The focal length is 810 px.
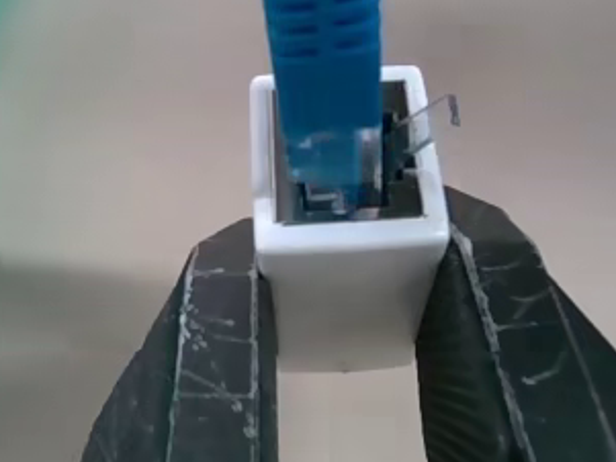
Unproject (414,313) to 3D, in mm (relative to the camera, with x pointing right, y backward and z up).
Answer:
(11, -88, -9)

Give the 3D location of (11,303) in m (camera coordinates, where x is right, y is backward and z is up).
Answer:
(-0.054, -0.146, -0.013)

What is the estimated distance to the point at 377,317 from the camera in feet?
0.29

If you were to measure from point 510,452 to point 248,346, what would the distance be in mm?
22

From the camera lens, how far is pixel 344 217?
80mm

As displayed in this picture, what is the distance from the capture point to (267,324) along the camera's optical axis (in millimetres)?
75

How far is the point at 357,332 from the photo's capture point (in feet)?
0.30

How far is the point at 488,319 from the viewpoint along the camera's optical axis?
0.230 feet

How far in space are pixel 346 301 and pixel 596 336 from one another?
2.6 cm

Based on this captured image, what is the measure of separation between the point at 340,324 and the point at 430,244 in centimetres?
1.6

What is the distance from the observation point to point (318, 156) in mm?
75

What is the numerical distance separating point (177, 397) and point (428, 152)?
0.117ft

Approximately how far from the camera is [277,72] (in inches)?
2.70

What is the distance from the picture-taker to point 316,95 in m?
0.07

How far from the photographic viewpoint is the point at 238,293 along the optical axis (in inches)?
2.94

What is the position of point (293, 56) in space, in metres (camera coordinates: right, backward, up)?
(-0.001, -0.067, 0.015)
